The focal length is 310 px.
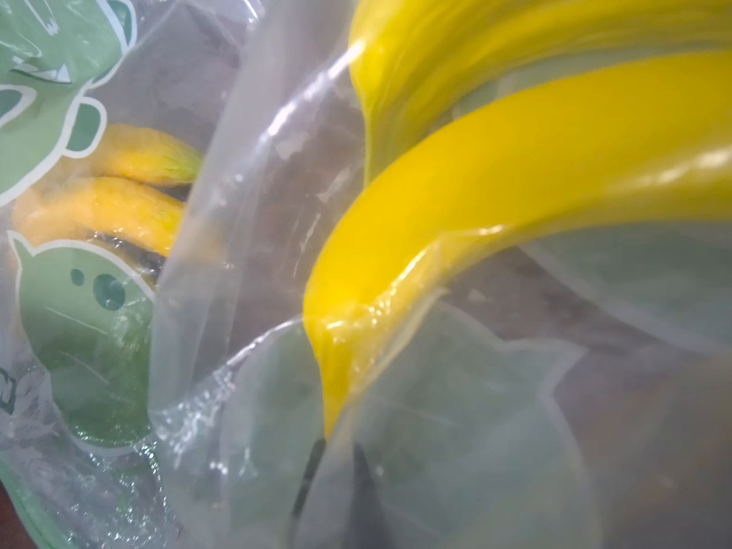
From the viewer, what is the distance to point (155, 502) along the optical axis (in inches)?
5.58

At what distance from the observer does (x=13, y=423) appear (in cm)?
18.5

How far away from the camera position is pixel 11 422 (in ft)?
0.608

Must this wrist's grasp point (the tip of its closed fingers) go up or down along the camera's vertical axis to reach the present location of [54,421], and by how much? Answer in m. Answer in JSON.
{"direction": "down", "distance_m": 0.031}

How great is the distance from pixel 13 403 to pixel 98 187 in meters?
0.168

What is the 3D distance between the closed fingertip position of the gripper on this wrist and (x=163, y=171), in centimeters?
15.7

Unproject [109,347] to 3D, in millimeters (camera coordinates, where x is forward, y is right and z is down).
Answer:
(138, -126, 33)

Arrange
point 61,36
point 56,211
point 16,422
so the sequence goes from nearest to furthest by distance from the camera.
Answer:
point 56,211, point 61,36, point 16,422

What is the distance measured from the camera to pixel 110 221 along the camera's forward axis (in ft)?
0.461

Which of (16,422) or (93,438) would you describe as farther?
(16,422)

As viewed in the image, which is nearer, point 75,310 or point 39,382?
point 75,310

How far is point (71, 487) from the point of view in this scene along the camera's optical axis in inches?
6.22

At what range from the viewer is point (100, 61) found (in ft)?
0.522

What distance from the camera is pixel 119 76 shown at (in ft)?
0.455

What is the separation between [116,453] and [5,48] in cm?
24.8

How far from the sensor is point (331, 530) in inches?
2.52

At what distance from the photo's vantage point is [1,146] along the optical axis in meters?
0.142

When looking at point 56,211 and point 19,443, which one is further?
point 19,443

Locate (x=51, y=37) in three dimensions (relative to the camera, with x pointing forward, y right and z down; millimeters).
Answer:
(165, -187, -131)

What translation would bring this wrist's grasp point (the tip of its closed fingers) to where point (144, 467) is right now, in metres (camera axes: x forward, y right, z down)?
(0.050, -0.103, 0.040)

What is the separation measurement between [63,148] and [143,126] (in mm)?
38

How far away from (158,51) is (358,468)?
0.192m

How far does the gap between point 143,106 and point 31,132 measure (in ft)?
0.195

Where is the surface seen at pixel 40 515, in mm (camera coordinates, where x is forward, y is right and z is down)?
(162, -193, 133)

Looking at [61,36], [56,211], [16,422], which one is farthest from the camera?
[16,422]

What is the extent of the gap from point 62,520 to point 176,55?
245mm
